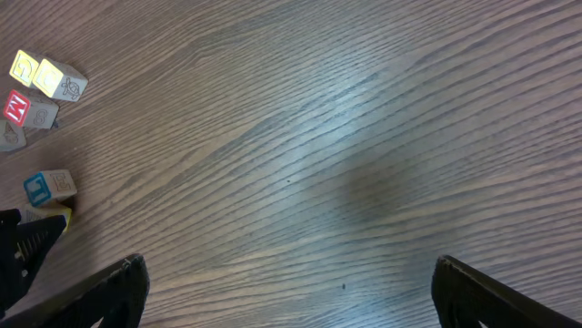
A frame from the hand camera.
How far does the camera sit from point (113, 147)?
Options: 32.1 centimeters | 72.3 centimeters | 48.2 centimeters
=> 32.1 centimeters
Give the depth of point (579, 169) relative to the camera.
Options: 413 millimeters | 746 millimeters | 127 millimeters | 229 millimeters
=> 229 millimeters
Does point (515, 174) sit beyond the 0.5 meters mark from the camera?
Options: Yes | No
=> No
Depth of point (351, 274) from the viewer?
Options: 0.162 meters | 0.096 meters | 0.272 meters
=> 0.272 meters
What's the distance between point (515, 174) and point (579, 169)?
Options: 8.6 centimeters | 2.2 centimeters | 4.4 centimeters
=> 4.4 centimeters
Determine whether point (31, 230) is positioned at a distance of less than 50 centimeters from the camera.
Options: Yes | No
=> Yes
